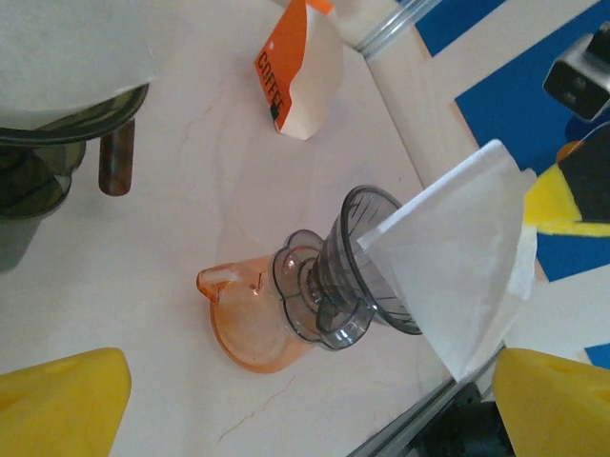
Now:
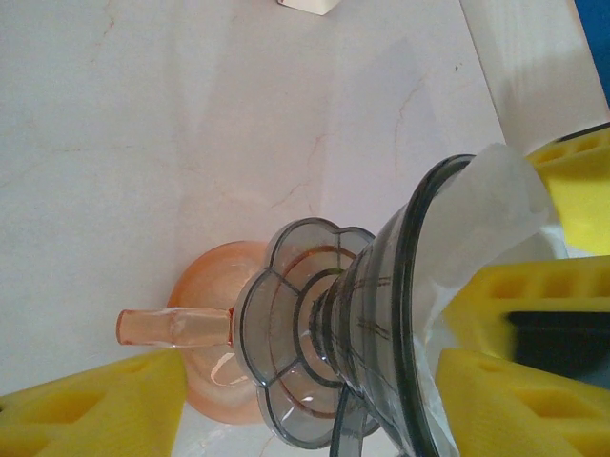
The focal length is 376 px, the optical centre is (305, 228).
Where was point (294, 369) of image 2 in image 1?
[294, 295]
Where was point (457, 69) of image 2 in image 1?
[400, 179]
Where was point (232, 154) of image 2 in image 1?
[249, 214]
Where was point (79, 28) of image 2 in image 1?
[171, 138]
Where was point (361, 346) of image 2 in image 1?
[327, 255]
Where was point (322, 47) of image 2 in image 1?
[304, 158]
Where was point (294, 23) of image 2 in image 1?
[286, 143]
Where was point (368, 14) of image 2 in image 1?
[334, 141]
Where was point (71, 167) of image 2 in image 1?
[164, 207]
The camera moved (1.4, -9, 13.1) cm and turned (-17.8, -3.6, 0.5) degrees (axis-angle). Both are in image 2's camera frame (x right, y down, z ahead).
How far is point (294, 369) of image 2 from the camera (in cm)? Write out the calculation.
Same point in image 1: (294, 295)
Lens distortion: small
Corrected for the turn = (294, 295) rotated by (17.8, 3.6, -0.5) degrees = (318, 177)
Disparity in y = 177 - 369 = -192 px
Pixels from centre = 177 - 228 = -51 px
Depth = (focal length * move down - pixels from centre * move ahead) / disparity = (376 * (-9) - (-51) * 13.1) / (-192) = (-3384 - (-668.1)) / (-192) = -2715.9 / (-192) = 14.1 cm
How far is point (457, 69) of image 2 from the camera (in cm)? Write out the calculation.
Same point in image 1: (400, 179)
Lens distortion: small
Corrected for the turn = (400, 179) rotated by (17.8, 3.6, -0.5) degrees = (435, 47)
Disparity in x = 435 - 457 = -22 px
Pixels from centre = 435 - 305 = 130 px
Depth = (focal length * move right - pixels from centre * move ahead) / disparity = (376 * 1.4 - 130 * 13.1) / (-22) = (526.4 - 1703) / (-22) = -1176.6 / (-22) = 53.5 cm
